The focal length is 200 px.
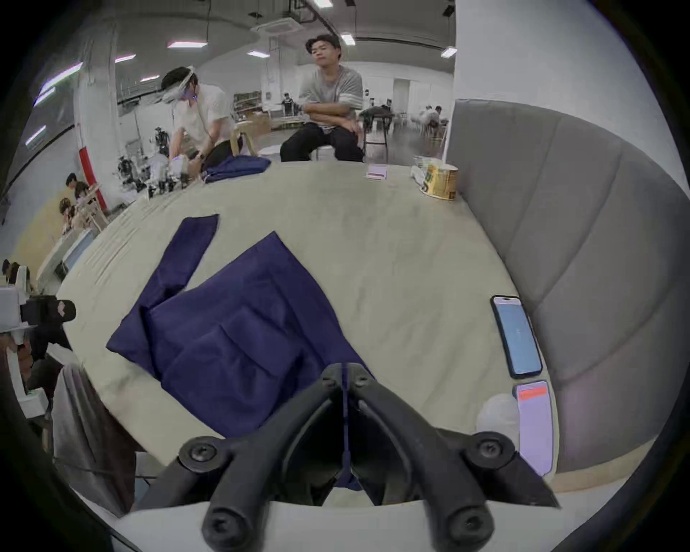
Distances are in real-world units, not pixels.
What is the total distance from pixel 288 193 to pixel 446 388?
0.65 m

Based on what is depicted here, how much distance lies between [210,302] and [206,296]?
18 millimetres

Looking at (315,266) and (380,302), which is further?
(315,266)

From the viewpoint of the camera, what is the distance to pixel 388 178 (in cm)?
71.6

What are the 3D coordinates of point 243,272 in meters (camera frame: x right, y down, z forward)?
(-0.189, -0.008, 0.351)

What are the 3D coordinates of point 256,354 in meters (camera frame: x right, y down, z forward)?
(-0.118, 0.103, 0.243)

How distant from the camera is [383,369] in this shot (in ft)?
0.82

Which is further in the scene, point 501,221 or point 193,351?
point 501,221

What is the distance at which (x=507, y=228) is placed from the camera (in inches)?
14.88

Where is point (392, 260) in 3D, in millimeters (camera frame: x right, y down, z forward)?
(93, -33, 395)

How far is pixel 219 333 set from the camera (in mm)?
258

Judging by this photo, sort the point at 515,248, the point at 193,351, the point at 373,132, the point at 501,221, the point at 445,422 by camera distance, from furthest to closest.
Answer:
the point at 373,132, the point at 501,221, the point at 515,248, the point at 193,351, the point at 445,422

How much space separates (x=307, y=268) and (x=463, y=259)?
0.33 meters

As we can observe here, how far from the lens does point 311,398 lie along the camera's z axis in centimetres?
7.5

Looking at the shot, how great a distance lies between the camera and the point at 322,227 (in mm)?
470

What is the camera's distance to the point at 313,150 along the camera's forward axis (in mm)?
1199

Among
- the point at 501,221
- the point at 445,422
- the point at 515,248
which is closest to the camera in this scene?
the point at 445,422

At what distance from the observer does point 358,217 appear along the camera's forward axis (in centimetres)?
50.2

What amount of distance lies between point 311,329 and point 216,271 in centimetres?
25.2

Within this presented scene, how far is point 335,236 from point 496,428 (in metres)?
0.45

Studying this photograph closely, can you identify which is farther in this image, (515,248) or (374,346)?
(515,248)

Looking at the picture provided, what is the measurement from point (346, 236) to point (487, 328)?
33.7 centimetres

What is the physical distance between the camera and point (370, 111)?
7.163 ft
